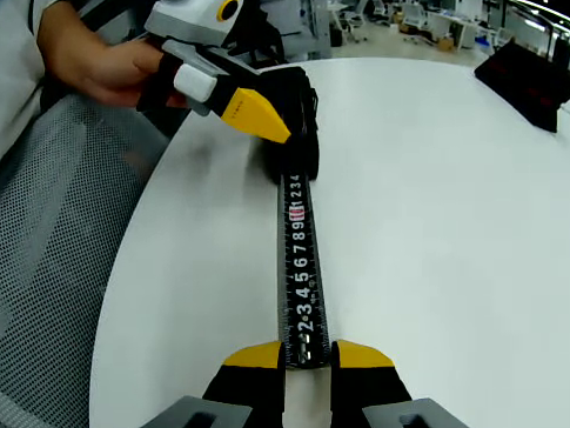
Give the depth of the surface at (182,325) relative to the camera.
5.7 inches or so.
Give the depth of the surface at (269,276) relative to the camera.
6.3 inches or so.
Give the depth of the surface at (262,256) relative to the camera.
6.7 inches or so.
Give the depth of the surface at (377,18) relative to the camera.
143.8 inches or so.
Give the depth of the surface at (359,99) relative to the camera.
11.7 inches or so.
